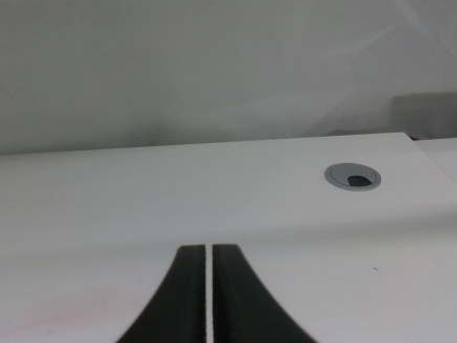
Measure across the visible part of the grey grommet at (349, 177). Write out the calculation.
Real span ≈ 6.0 cm
Edges: (325, 177), (380, 177)
Span in the image = 380 - 325 = 55 px
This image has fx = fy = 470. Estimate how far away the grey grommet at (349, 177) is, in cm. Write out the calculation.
Distance = focal length × real span / span in the image = 470 × 6.0 / 55 = 51.3 cm
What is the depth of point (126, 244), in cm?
44.4
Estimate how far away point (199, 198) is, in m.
0.510
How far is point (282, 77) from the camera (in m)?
0.623
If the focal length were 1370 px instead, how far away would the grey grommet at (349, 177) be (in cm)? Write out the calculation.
Distance = focal length × real span / span in the image = 1370 × 6.0 / 55 = 149.5 cm
